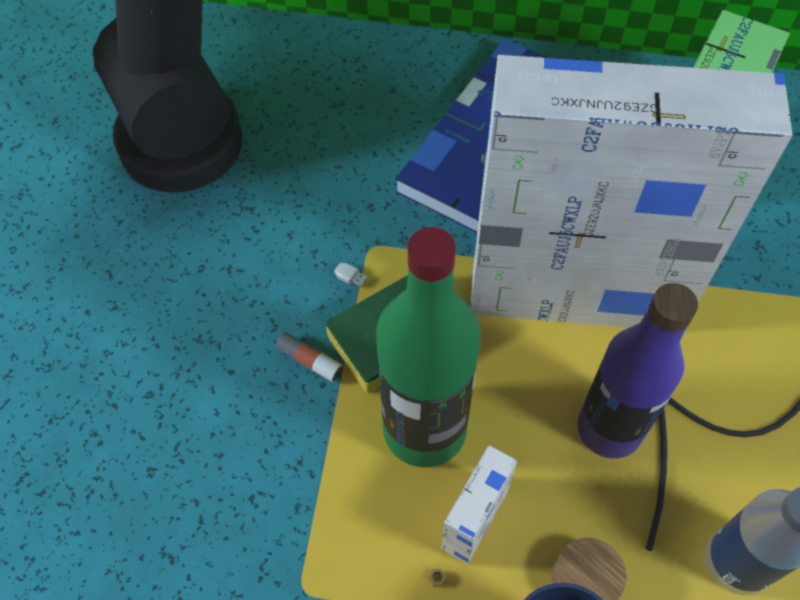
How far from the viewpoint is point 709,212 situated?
697 millimetres

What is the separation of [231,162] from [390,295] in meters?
0.245

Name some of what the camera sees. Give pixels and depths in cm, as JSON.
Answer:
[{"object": "bottle", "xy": [637, 375], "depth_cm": 67.3}, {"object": "plug", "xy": [350, 274], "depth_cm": 88.9}]

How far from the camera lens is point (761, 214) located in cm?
93.2

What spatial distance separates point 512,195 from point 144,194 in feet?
1.429

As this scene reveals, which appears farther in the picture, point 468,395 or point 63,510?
point 63,510

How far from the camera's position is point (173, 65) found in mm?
840

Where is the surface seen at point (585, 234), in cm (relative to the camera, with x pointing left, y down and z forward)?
(-15.1, -5.3, 73.9)

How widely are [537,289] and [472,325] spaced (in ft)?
0.643

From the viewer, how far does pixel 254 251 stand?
36.07 inches

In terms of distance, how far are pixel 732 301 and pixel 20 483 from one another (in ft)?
2.239

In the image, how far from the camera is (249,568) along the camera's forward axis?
29.96 inches

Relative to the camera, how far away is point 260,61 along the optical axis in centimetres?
104.4

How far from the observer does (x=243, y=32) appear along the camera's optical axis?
3.500 ft

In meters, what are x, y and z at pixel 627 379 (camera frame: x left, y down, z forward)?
(-0.171, 0.060, 0.681)

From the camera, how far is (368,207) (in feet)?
3.089

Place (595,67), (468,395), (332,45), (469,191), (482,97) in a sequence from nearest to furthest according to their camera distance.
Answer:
(595,67), (468,395), (469,191), (482,97), (332,45)

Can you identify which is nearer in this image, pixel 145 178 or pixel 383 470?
pixel 383 470
